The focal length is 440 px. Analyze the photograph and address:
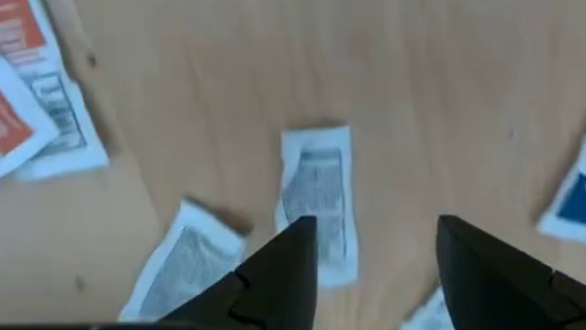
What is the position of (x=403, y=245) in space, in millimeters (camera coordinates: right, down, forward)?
(40, 29, 154)

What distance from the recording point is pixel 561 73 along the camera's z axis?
12.7 cm

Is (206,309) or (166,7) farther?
(166,7)

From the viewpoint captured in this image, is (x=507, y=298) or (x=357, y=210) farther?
(x=357, y=210)

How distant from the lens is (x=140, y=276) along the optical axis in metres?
0.163

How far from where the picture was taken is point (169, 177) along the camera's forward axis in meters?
0.147

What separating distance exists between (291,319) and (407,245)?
8.9 cm

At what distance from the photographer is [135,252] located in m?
0.159

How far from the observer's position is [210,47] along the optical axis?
12.9 centimetres

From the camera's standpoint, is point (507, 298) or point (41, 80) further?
point (41, 80)

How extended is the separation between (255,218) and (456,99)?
0.077 meters

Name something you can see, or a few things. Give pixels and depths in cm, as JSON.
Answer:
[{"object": "narrow strip packet", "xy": [319, 200], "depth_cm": 14.7}]

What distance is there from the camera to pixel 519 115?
0.132m

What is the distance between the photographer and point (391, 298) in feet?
0.536

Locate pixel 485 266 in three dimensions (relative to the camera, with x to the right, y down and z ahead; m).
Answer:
(0.034, 0.018, 0.075)

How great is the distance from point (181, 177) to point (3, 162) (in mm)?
55

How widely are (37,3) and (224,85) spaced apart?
2.17 inches

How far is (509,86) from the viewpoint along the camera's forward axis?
0.423 ft
